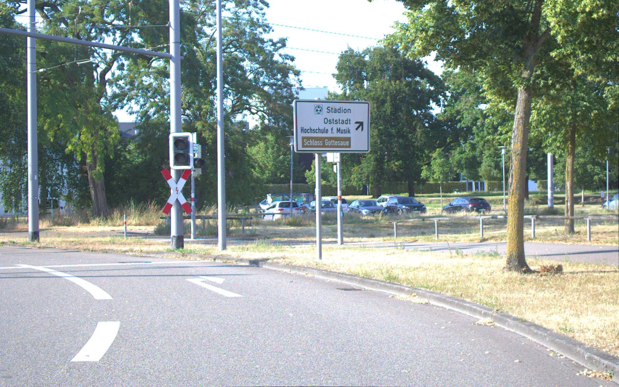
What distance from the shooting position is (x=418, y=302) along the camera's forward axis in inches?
615

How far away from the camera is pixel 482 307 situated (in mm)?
13675

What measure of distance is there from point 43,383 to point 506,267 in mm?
13731

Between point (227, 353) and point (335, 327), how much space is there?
2.36 meters

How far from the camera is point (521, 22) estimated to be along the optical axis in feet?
60.7

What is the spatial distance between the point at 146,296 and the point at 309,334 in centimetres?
534

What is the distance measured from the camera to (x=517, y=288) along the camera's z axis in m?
16.5

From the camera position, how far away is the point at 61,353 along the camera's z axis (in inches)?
409

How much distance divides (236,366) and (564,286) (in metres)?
8.37

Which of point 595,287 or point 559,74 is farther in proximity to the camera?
point 559,74

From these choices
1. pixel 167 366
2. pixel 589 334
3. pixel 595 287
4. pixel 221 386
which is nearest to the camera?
pixel 221 386

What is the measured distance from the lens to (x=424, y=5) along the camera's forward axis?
60.8ft

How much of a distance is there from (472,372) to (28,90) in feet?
125

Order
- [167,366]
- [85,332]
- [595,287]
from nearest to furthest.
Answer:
[167,366] < [85,332] < [595,287]

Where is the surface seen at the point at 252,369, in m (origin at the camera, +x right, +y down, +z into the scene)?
(-0.47, 1.53, 9.48)

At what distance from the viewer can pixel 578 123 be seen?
99.4ft

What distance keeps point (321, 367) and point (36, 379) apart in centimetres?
239

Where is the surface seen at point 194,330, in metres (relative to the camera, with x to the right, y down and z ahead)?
(-1.24, 1.54, 12.18)

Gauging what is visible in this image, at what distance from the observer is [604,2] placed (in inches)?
609

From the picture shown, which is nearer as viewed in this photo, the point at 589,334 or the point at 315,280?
the point at 589,334

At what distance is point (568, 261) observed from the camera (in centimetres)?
2211

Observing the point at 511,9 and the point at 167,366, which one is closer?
the point at 167,366

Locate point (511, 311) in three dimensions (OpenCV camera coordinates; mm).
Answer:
(2410, 1427, 13062)
